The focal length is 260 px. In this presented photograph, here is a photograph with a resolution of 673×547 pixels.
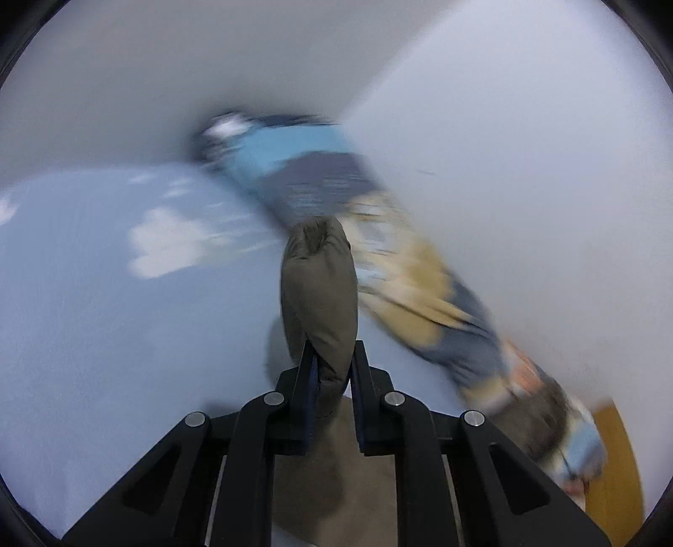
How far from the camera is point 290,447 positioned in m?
0.064

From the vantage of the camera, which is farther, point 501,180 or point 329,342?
point 501,180

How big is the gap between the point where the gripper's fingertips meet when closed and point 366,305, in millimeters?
326

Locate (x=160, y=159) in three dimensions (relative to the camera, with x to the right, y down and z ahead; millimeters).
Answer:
(-322, -225, 358)

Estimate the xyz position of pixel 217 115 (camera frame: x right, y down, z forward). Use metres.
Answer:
(-0.234, -0.329, 0.397)

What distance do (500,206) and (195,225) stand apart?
2.892 feet

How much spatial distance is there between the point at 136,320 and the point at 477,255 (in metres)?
0.935

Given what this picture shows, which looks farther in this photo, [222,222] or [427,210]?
[427,210]

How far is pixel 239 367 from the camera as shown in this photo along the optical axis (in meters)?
0.234

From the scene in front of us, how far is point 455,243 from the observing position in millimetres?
829

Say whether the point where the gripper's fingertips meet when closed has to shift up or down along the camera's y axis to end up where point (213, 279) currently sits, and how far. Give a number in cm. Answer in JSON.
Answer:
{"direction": "up", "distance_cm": 3.7}

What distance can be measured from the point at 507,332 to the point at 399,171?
0.737 metres

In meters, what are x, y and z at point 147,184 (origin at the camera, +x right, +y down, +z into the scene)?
(-0.282, -0.145, 0.294)

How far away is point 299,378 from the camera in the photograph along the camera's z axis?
0.088 meters

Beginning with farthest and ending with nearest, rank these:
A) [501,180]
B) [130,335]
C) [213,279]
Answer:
1. [501,180]
2. [213,279]
3. [130,335]

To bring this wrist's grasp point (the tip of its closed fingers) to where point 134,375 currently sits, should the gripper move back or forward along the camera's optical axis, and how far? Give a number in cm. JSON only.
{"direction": "forward", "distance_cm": 2.3}

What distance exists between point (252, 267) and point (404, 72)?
0.886 meters

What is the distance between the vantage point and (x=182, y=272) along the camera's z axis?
0.258m

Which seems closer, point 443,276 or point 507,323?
point 443,276

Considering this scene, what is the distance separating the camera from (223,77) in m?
0.328

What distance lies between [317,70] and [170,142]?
39.8 centimetres

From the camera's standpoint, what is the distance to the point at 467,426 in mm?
62

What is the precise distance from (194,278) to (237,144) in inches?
10.45

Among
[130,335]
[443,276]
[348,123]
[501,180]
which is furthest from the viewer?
[348,123]

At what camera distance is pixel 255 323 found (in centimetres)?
28.8

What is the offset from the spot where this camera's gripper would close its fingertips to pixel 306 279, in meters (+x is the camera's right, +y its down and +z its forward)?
(-0.011, -0.036, -0.029)

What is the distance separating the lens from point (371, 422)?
0.071m
